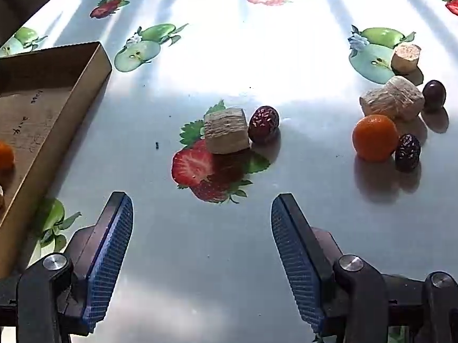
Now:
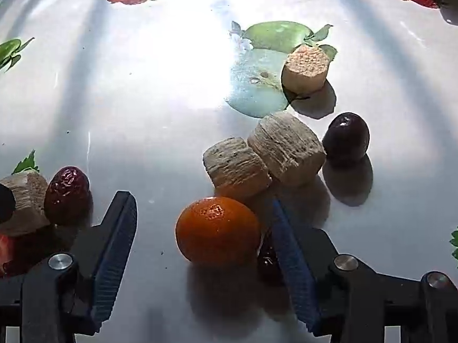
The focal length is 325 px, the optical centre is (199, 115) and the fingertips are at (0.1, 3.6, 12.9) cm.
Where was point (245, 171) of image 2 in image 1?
[387, 103]
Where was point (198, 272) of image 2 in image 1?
[361, 164]
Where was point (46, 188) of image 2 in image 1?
[248, 119]
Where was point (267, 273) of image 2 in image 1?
[401, 165]
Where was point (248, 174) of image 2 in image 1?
[388, 105]
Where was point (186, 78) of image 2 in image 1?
[329, 58]
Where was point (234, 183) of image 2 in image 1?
[381, 110]
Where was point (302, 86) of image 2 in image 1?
[404, 67]
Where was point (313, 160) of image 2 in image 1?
[419, 102]
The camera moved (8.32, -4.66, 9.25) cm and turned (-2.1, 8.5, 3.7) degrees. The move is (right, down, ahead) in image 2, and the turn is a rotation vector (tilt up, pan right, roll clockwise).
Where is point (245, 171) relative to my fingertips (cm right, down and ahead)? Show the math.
Match in image 1: (387, 103)
Lens distortion: significant, but it mostly cancels in the depth
With the camera's turn undone = (387, 103) rotated by (2.1, -8.5, -3.7) degrees = (326, 82)
Shift in y = 82 − 171 = -89 px
Pixels from centre = 82 − 115 = -33 px
Depth = (focal length × move down − pixels from centre × move ahead) / shift = (325 × (-4.66) − (-33) × 9.25) / (-89) = (-1514.5 − (-305.25)) / (-89) = -1209.25 / (-89) = 13.6 cm
Right of the camera = (x − centre x) × depth / focal length = (245 − 199) × 13.6 / 325 = 1.9 cm
Down from the camera = (y − centre y) × depth / focal length = (171 − 115) × 13.6 / 325 = 2.3 cm
Offset = (right, down, depth) − fingertips = (1.9, 2.3, 13.6) − (0.1, 3.6, 12.9) = (1.8, -1.3, 0.7) cm
Between the fingers? maybe
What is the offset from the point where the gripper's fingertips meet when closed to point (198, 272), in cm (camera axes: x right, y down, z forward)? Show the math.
Match in image 1: (361, 164)
Lens distortion: significant, but it mostly cancels in the depth
With the camera's turn undone = (361, 164) rotated by (2.1, -8.5, -3.7) degrees = (306, 141)
Shift in y = 141 − 272 = -131 px
Pixels from centre = 141 − 115 = 26 px
Depth = (focal length × move down − pixels from centre × move ahead) / shift = (325 × (-4.66) − 26 × 9.25) / (-131) = (-1514.5 − 240.5) / (-131) = -1755 / (-131) = 13.4 cm
Right of the camera ≈ -0.1 cm
Down from the camera ≈ 7.1 cm
Offset = (right, down, depth) − fingertips = (-0.1, 7.1, 13.4) − (0.1, 3.6, 12.9) = (-0.2, 3.5, 0.5) cm
Between the fingers? no
